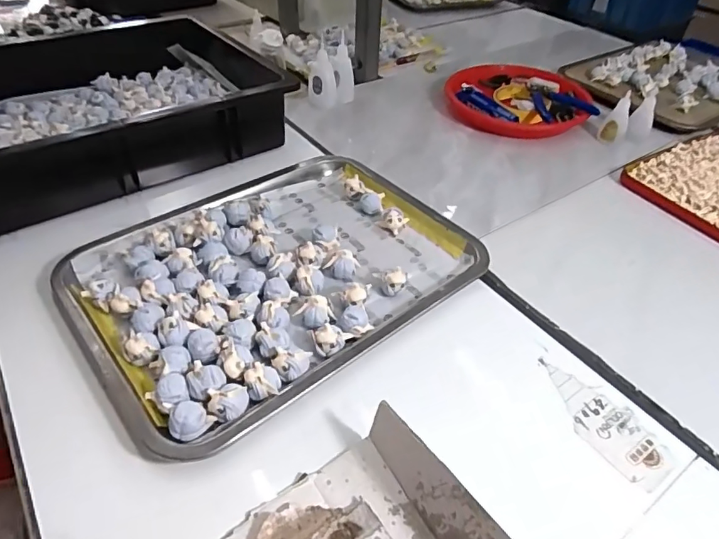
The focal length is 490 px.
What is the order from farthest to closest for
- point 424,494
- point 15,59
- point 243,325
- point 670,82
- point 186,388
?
point 670,82
point 15,59
point 243,325
point 186,388
point 424,494

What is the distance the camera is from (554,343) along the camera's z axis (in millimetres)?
413

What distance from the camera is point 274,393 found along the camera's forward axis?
34.8cm

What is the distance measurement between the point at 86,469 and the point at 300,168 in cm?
36.0

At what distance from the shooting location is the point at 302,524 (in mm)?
298

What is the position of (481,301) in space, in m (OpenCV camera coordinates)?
(0.106, 0.027, 0.426)

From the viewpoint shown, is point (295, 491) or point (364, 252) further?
point (364, 252)

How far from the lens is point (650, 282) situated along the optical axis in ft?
1.60

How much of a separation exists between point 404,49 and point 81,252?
0.65m

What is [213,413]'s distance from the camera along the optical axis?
336 millimetres

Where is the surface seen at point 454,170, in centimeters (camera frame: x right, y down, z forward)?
(11.7, -12.1, 60.4)

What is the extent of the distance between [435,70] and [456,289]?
526 millimetres

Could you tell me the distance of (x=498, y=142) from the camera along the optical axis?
66.1 cm

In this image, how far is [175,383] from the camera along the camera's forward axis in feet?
1.13

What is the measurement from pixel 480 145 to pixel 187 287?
0.43 m

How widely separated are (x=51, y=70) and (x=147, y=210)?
0.36 m

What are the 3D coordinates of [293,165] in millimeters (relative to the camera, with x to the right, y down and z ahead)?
(-76, -119, 562)

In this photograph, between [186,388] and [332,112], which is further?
[332,112]

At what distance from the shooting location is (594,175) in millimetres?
608

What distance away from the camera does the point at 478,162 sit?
24.48 inches

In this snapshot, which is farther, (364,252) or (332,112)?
(332,112)

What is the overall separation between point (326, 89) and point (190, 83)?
200 mm

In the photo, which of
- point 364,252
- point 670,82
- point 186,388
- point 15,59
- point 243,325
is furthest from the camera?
point 670,82
